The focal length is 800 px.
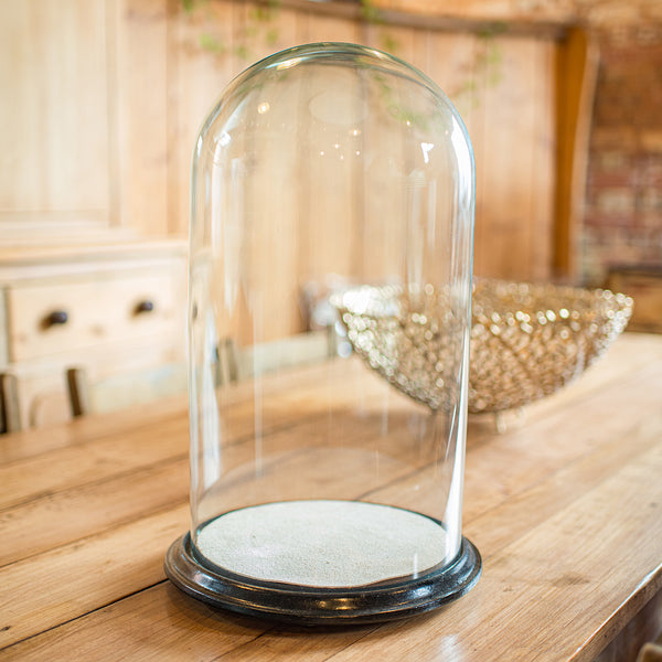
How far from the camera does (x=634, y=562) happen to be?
69cm

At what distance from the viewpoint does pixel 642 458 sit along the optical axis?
3.31 feet

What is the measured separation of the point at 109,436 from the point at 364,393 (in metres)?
0.40

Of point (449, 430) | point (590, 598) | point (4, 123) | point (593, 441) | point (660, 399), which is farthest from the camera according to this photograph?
point (4, 123)

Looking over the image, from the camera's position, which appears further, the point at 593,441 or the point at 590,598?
the point at 593,441

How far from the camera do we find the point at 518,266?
3625 millimetres

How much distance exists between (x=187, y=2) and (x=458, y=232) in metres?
2.19

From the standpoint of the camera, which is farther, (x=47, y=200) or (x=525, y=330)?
(x=47, y=200)

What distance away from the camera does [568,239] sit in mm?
3654

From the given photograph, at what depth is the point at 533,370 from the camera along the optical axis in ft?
3.50

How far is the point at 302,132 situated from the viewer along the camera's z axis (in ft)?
2.40

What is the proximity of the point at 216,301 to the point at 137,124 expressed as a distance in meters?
2.01

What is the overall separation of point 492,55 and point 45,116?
6.86 feet

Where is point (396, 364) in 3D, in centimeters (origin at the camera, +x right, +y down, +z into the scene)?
(9, 4, 105)

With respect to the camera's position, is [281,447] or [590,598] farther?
[281,447]

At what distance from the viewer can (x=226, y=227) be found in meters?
0.77

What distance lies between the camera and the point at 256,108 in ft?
2.34

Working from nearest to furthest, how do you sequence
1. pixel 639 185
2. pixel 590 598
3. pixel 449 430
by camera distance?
pixel 590 598 → pixel 449 430 → pixel 639 185

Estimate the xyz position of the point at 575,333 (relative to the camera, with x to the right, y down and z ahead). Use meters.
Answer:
(0.33, 0.00, 1.09)

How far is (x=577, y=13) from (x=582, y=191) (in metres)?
0.78

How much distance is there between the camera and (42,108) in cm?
207

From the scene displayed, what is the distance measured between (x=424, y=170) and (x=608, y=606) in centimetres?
44

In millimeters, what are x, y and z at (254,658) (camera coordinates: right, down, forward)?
(-50, 212, 517)
